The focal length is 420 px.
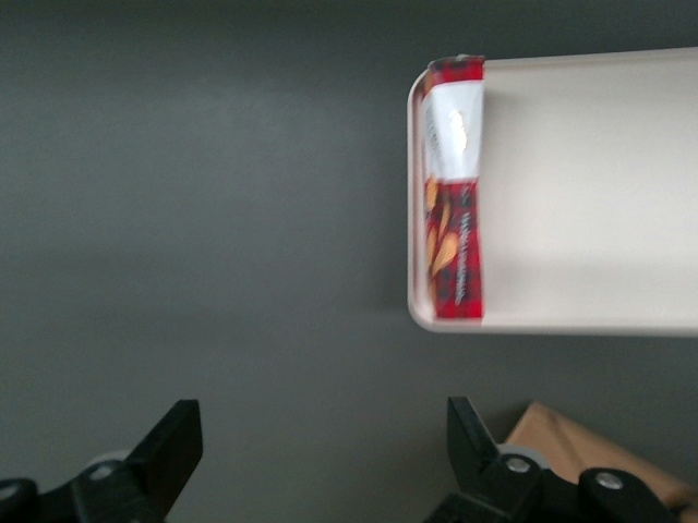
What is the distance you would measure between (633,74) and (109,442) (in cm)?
72.4

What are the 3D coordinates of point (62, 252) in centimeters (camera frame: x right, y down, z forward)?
(-34.5, -1.8, 50.1)

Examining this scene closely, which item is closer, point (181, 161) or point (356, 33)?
point (356, 33)

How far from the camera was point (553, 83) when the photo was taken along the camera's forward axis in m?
0.395

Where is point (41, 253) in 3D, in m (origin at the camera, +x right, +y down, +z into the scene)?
(-0.373, -0.017, 0.505)

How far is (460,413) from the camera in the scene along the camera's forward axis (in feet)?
0.431

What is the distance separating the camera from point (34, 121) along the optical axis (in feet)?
1.546

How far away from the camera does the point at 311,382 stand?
1.623 feet

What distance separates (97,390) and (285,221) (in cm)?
33.6

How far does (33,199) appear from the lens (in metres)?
0.492

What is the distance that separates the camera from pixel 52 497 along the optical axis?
0.335 ft

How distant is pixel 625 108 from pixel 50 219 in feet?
2.047

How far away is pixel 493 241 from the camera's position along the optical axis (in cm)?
43.1

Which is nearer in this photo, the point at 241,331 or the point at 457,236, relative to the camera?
the point at 457,236

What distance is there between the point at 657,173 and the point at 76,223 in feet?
2.027

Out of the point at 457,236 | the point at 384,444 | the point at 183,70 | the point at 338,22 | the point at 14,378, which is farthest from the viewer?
the point at 14,378

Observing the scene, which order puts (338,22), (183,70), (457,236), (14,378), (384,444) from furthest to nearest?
1. (14,378)
2. (384,444)
3. (183,70)
4. (338,22)
5. (457,236)

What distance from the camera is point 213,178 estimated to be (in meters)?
0.458

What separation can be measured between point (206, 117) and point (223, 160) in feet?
0.156

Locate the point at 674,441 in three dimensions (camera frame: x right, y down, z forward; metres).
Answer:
(0.347, 0.188, 0.453)

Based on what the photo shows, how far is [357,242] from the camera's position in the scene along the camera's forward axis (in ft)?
1.486

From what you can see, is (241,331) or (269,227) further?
(241,331)

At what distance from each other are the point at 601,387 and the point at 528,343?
0.091 meters
